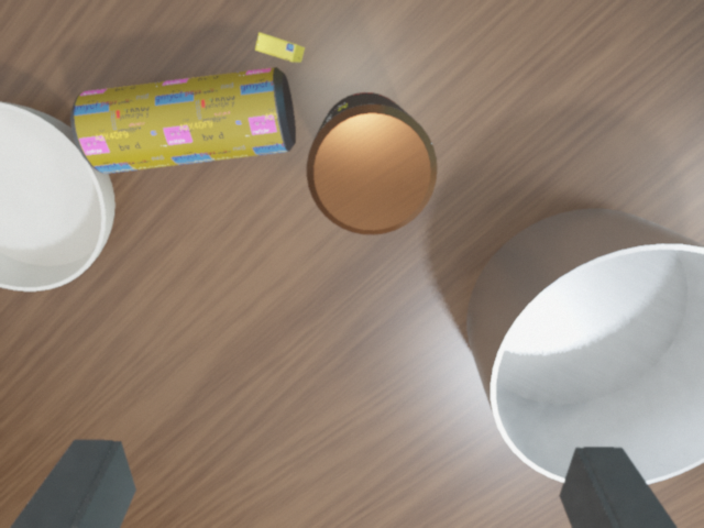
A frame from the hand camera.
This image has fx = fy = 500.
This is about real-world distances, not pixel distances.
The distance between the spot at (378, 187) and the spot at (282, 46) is 11 cm.
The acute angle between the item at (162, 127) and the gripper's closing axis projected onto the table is 8°.
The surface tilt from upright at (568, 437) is 2°.
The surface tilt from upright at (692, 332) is 4°.
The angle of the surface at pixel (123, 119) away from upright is 72°.
